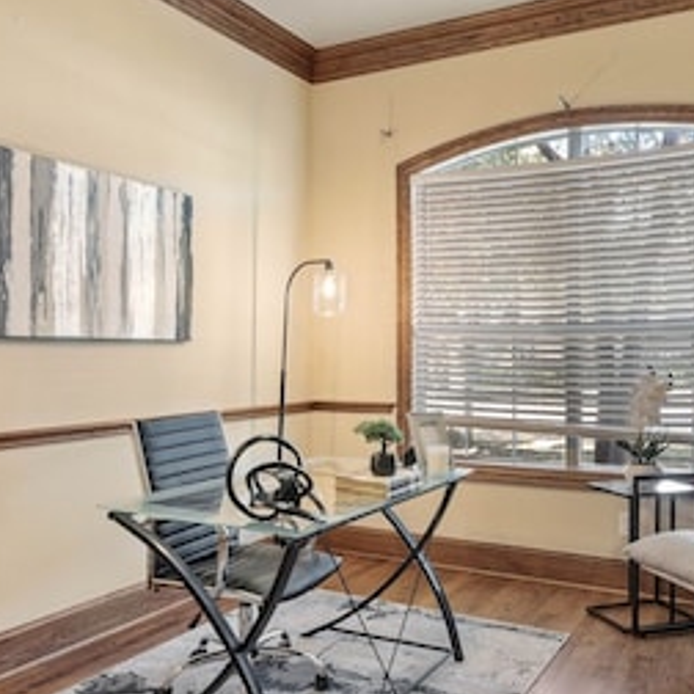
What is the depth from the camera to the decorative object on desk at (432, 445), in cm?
445.9
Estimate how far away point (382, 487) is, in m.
2.706
